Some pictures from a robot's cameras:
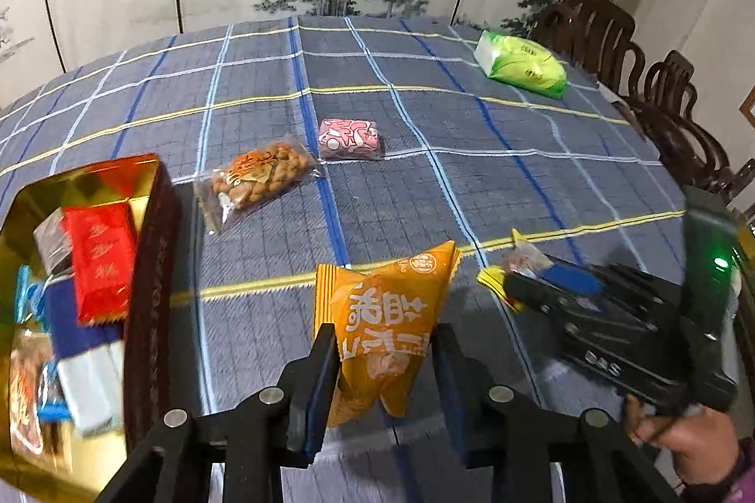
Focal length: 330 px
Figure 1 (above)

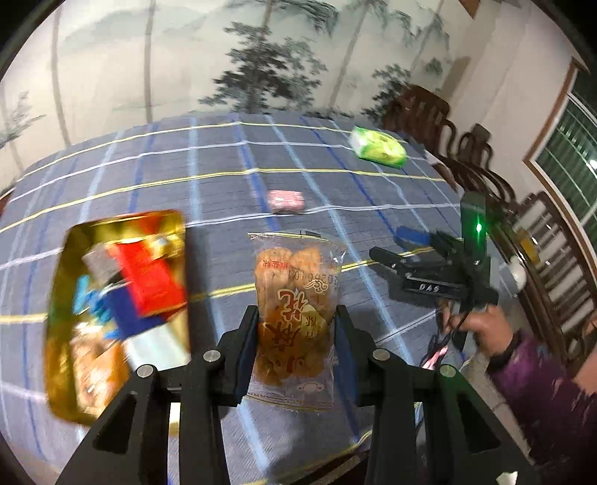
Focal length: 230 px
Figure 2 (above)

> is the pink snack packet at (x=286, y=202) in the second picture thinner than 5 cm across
Yes
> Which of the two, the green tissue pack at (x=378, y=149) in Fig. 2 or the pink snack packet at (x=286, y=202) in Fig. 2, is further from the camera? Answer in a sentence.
The green tissue pack is the farther one.
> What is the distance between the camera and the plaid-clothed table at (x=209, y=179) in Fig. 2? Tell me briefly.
35.4 cm, roughly.
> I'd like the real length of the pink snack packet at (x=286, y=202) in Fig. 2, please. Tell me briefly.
5.6 cm.
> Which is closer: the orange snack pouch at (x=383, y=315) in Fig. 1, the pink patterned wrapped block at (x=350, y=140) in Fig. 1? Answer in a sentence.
It's the orange snack pouch.
